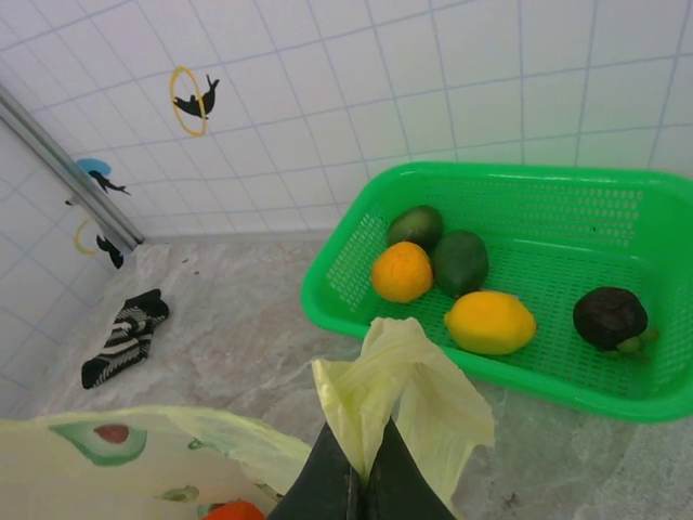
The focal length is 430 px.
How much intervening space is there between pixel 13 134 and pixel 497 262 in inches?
31.05

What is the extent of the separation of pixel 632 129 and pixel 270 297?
49.7 cm

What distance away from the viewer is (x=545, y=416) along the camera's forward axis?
15.57 inches

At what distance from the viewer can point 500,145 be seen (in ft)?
1.669

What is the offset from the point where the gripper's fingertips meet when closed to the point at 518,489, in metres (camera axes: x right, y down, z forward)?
(0.143, 0.164, 0.269)

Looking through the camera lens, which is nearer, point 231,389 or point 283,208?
point 231,389

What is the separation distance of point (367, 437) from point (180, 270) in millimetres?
738

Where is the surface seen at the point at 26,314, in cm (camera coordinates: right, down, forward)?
(-55.4, 9.2, 71.6)

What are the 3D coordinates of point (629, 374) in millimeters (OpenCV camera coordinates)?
(260, 106, 391)

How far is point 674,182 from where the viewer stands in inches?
15.96

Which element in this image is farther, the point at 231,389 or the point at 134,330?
the point at 134,330

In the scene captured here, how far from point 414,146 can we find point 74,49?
481 mm

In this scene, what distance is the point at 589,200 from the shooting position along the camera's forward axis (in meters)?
0.459

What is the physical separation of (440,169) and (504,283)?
162 millimetres

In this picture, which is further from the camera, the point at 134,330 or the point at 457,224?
the point at 134,330

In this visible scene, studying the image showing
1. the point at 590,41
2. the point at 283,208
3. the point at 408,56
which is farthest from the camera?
the point at 283,208

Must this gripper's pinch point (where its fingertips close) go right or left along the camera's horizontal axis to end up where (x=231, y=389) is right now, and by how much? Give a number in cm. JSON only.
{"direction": "left", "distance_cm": 15.3}

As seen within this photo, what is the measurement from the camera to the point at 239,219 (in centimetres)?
76.1

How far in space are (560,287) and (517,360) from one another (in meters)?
0.105

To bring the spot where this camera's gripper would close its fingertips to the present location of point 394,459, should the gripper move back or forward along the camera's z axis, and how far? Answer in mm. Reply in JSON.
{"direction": "back", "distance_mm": 31}

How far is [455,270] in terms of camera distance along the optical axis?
0.473 meters

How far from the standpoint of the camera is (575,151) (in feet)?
1.596

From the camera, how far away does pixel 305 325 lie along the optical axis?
0.566 m

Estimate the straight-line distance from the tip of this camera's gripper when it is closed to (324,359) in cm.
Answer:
43.5

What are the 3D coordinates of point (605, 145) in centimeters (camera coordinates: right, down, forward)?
(28.7, -12.9, 47.2)

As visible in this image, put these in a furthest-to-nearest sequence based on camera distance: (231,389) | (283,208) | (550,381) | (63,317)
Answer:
1. (63,317)
2. (283,208)
3. (231,389)
4. (550,381)

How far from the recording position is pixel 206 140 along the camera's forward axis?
0.637 meters
